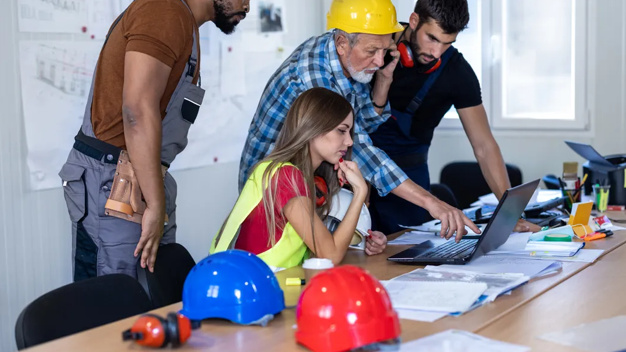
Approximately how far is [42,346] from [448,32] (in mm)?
1871

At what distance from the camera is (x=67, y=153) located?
3.14 metres

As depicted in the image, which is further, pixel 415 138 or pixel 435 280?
pixel 415 138

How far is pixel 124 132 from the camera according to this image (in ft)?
7.23

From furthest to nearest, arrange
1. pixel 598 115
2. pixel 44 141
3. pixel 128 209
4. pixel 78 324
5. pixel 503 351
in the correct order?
1. pixel 598 115
2. pixel 44 141
3. pixel 128 209
4. pixel 78 324
5. pixel 503 351

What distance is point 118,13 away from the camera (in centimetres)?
334

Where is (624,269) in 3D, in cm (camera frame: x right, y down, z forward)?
(85, 25, 201)

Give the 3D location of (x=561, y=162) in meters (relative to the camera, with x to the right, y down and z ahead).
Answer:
(1.53, -0.09, 4.56)

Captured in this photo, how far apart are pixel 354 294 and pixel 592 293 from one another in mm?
716

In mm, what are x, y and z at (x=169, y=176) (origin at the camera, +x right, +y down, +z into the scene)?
(-484, 2, 2537)

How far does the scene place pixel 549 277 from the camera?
1909mm

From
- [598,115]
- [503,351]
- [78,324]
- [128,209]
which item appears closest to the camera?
[503,351]

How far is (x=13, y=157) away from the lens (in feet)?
9.64

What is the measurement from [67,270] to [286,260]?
1.39 meters

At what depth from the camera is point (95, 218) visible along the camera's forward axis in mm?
2288

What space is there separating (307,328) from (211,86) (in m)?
2.74

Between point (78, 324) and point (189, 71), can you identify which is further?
point (189, 71)

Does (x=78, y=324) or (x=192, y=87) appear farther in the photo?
(x=192, y=87)

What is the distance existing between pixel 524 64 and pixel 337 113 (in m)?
2.62

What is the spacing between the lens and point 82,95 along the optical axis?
10.5ft

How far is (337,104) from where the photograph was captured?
2.34 metres

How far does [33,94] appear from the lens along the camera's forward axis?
9.76ft

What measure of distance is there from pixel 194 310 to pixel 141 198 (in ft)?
2.72
